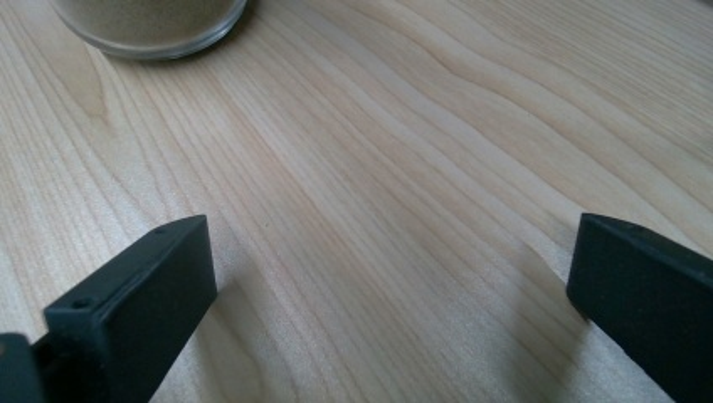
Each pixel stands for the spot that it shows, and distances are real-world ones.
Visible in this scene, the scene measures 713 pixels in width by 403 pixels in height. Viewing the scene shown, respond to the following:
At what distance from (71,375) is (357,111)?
112 millimetres

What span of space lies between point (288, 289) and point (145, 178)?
6.3 cm

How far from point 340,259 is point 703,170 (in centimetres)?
13.4

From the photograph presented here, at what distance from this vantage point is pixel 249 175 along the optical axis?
124 millimetres

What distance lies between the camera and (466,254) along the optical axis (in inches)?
4.46

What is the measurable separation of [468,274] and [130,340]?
0.088 meters

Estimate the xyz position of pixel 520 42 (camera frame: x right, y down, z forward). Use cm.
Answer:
(7.2, -6.9, 15.9)

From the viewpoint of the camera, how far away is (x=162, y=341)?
0.065 m

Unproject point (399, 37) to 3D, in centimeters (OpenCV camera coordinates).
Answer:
(1.9, -7.1, 15.8)

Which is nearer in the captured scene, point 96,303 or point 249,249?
point 96,303

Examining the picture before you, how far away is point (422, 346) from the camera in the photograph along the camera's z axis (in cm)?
10.0

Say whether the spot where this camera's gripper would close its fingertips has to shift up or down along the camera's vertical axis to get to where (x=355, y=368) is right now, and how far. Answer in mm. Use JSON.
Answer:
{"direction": "down", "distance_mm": 38}

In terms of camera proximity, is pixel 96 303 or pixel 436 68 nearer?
pixel 96 303

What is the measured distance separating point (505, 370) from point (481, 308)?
1.7 cm

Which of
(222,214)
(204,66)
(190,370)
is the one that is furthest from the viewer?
(204,66)

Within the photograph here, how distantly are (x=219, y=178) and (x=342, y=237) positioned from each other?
0.153 ft

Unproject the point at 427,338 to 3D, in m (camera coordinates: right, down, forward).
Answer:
(0.020, 0.038, 0.102)

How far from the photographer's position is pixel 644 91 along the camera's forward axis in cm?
14.8

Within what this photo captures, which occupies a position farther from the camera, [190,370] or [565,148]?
[565,148]

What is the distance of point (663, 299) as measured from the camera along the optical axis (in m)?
0.065

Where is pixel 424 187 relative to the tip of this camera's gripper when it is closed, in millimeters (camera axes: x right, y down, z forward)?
(14, -11, 11)

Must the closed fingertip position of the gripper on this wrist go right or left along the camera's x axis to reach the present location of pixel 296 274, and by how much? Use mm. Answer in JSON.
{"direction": "left", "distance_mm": 26}

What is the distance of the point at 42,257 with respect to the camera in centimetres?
10.9

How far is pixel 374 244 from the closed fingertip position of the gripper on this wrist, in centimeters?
0.8

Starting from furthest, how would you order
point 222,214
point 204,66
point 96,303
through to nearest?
point 204,66 > point 222,214 > point 96,303

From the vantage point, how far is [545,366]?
0.325ft

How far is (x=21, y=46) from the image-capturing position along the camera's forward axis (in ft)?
0.489
